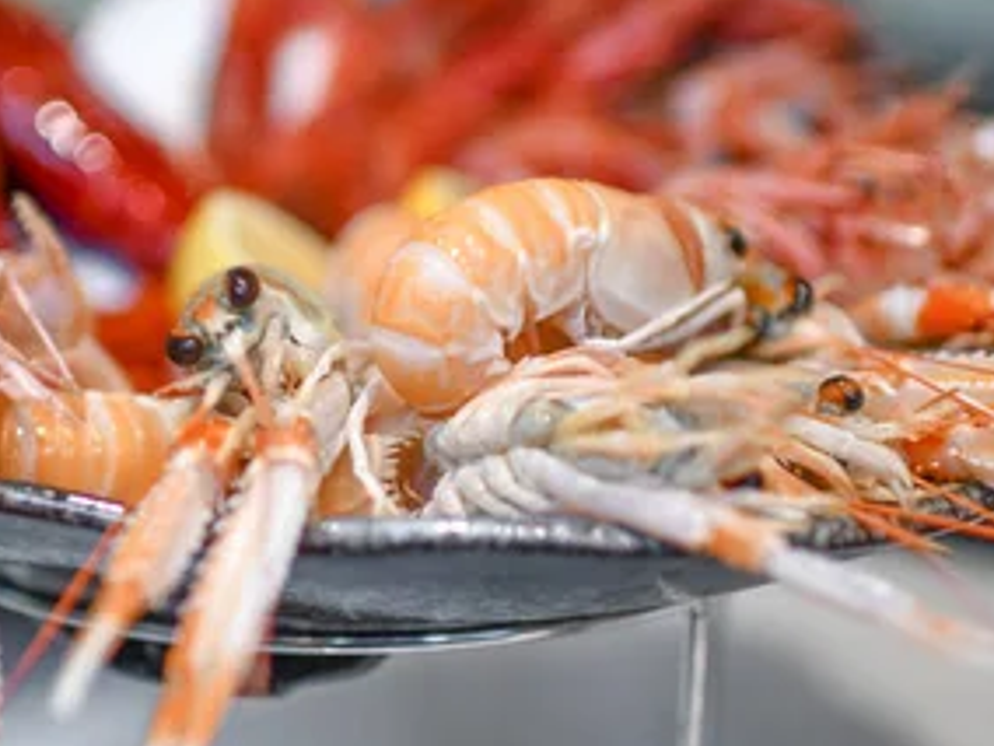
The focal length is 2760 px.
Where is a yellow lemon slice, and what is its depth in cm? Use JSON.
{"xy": [243, 243], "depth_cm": 74.0}
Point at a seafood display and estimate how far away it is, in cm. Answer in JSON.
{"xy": [428, 358], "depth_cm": 61.8}
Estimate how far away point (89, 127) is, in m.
0.83
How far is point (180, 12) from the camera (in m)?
0.93
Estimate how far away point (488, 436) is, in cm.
59.1
